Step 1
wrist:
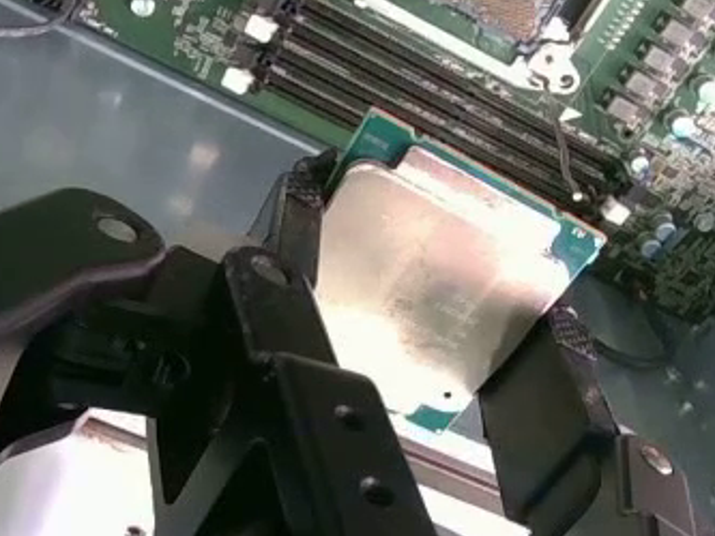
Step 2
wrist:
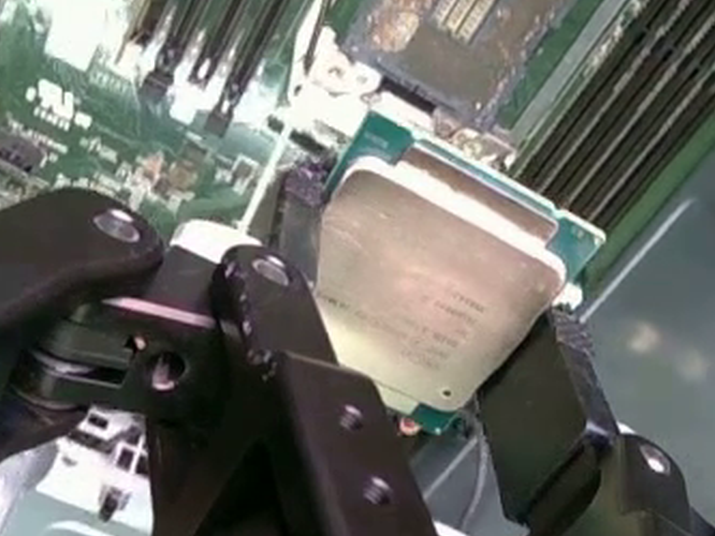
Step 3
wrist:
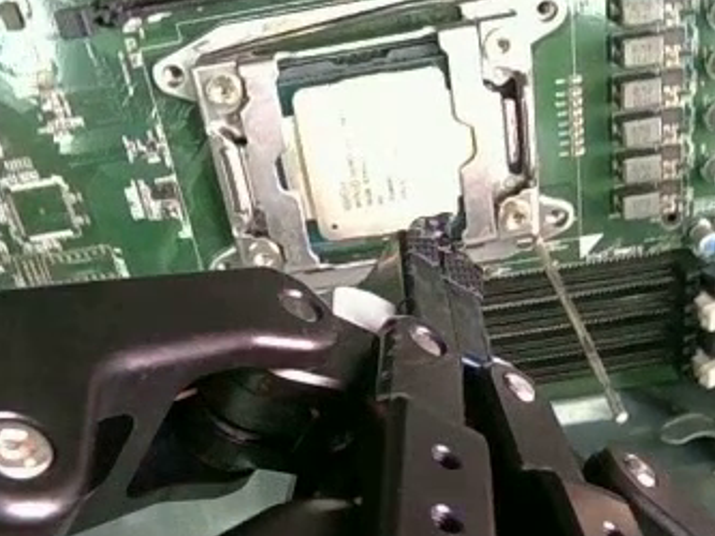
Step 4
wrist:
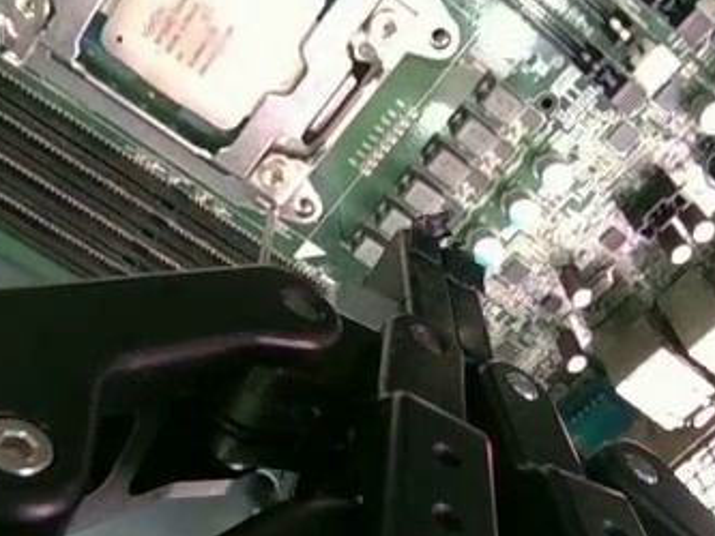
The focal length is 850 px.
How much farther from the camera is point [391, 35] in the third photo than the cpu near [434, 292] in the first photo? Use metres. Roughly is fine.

0.06 m

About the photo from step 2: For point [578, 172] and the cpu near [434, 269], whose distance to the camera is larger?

point [578, 172]

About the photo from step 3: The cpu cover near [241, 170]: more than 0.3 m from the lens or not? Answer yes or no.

no

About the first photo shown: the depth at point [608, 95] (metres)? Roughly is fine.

0.31 m

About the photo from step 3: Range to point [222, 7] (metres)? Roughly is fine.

0.21 m

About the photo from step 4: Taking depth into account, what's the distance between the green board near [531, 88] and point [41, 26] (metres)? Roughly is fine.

0.12 m

